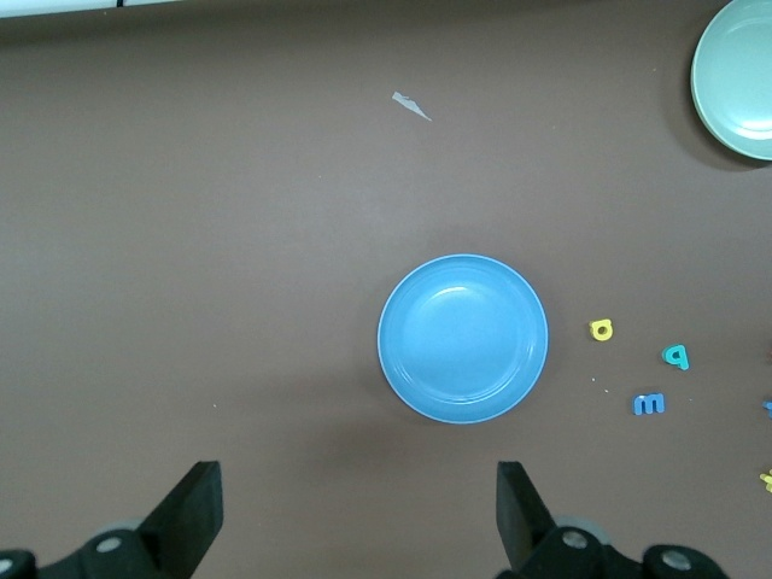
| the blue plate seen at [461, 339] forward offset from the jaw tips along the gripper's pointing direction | 39 centimetres |
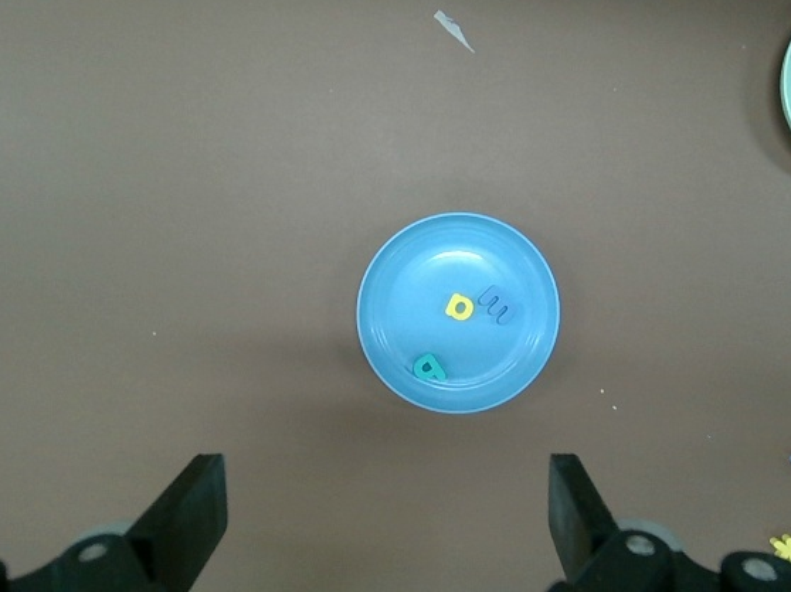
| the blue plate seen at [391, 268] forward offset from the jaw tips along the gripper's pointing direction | 38 centimetres |
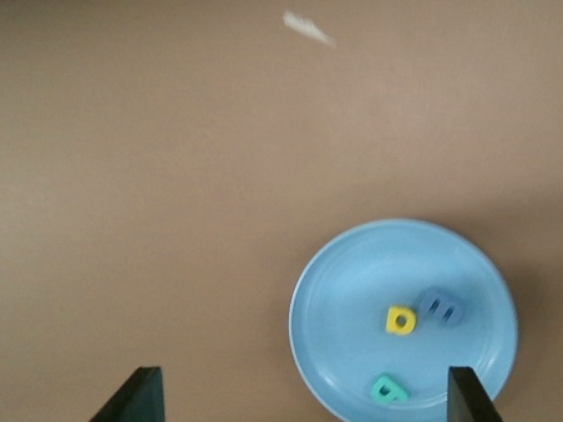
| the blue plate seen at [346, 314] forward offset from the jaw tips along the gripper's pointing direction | 28 centimetres |
